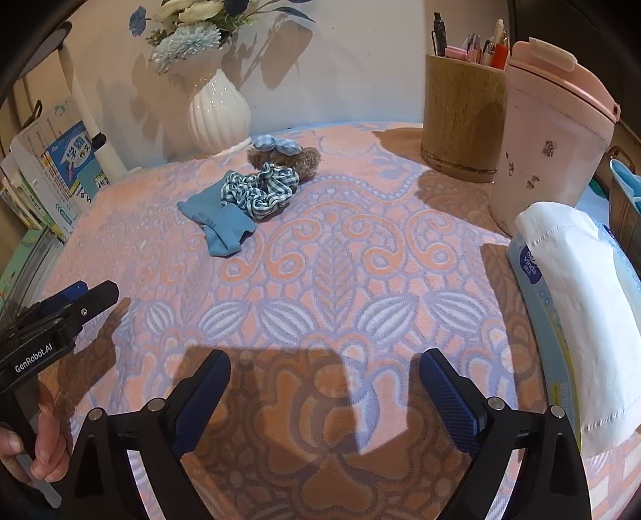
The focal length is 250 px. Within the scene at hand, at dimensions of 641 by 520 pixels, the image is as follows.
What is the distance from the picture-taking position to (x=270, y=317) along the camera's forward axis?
0.14 metres

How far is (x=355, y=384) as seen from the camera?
0.11m

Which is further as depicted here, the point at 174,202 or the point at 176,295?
the point at 174,202

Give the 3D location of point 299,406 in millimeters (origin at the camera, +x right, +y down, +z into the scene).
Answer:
(-11, 59, 108)

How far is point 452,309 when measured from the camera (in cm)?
12.3

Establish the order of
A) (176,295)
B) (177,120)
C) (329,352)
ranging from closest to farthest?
(329,352), (176,295), (177,120)

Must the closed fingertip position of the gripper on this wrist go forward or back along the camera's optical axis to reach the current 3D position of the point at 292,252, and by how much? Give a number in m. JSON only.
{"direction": "forward", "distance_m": 0.036}

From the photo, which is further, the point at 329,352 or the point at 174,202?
the point at 174,202

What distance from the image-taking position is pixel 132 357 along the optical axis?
0.428 ft

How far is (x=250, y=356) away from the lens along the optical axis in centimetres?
12.5

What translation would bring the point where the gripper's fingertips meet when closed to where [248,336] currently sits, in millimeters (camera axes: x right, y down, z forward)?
(-43, -7, 3)

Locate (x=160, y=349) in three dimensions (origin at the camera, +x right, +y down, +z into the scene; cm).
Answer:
(-10.6, 4.3, 13.2)

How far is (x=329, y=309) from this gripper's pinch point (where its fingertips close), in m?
0.02

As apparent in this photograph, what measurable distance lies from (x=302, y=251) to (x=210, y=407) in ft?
0.37

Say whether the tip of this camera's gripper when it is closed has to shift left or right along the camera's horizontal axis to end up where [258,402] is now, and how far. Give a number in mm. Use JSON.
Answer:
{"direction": "left", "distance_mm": 33}

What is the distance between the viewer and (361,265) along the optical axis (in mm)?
151

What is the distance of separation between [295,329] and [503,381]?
116mm

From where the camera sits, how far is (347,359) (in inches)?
4.66

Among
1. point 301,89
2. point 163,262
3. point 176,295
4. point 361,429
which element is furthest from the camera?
point 301,89

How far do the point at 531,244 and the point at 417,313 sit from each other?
0.250 ft

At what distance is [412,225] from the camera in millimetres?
164

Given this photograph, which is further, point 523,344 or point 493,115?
point 493,115

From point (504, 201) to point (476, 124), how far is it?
74 mm

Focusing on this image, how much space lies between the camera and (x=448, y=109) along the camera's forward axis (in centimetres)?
15.2

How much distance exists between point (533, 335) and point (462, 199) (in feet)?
0.41

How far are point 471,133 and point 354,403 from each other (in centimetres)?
22.4

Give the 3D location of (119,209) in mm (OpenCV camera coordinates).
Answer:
(-313, -115, 270)
